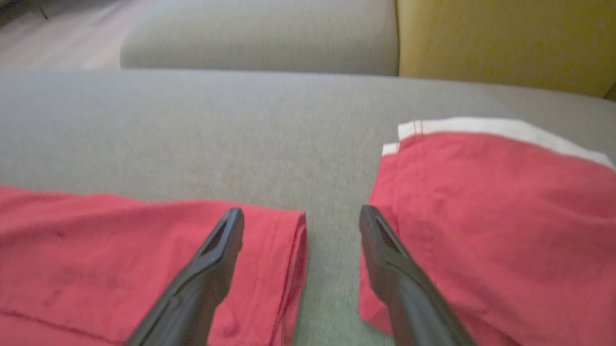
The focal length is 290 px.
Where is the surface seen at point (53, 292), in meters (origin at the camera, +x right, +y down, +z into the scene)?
(-0.163, 0.076, 0.170)

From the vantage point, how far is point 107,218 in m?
0.19

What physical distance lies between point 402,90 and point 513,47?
0.663 feet

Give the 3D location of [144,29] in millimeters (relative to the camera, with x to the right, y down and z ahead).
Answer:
(-327, -288, 578)

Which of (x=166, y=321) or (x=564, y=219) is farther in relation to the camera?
(x=564, y=219)

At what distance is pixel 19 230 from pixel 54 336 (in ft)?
0.27

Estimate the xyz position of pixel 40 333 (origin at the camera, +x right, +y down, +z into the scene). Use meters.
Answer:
(-0.160, 0.096, 0.155)

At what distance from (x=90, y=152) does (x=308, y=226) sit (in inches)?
9.20

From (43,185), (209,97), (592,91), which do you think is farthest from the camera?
(592,91)

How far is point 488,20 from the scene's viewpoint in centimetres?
38.9

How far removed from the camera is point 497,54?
0.42m

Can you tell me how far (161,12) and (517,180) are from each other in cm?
68.8

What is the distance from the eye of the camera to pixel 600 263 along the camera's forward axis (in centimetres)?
15.0

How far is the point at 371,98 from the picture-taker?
31.7 cm

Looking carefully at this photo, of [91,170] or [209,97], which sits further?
[209,97]

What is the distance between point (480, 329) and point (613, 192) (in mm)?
119

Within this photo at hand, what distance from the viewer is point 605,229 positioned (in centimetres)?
15.1

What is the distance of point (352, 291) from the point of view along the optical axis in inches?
6.89

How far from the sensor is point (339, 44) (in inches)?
19.99

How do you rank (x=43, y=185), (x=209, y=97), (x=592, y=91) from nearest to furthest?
(x=43, y=185) → (x=209, y=97) → (x=592, y=91)

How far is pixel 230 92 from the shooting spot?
33.9cm

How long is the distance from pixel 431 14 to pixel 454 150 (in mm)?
305

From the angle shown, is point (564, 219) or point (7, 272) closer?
point (564, 219)
